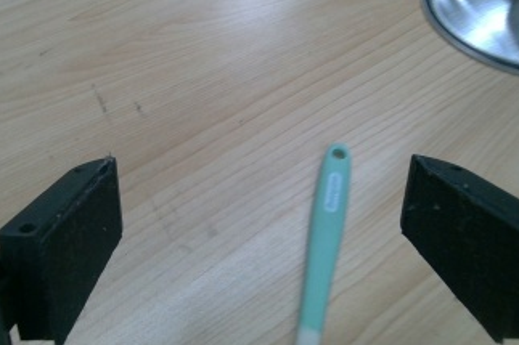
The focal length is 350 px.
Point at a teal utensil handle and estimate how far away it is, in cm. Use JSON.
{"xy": [330, 206], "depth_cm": 19.2}
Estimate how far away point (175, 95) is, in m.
0.243
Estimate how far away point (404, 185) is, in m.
0.202
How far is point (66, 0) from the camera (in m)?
0.301
